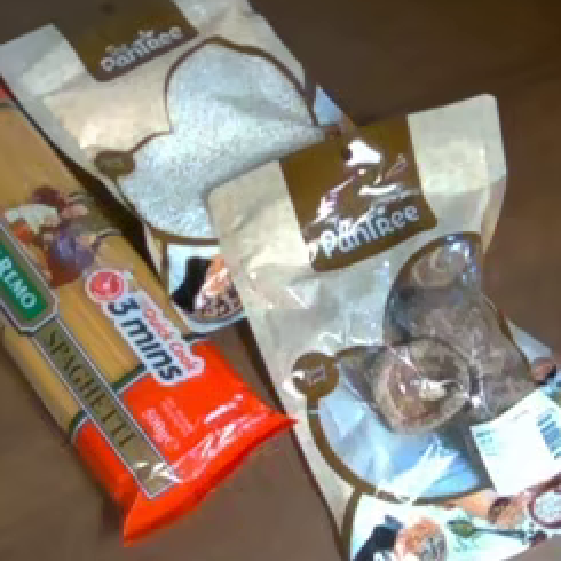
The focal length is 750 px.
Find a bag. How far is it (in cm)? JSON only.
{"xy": [470, 445], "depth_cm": 37.5}
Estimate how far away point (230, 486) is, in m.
0.377
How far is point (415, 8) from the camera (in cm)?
48.1
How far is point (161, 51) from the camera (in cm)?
44.8
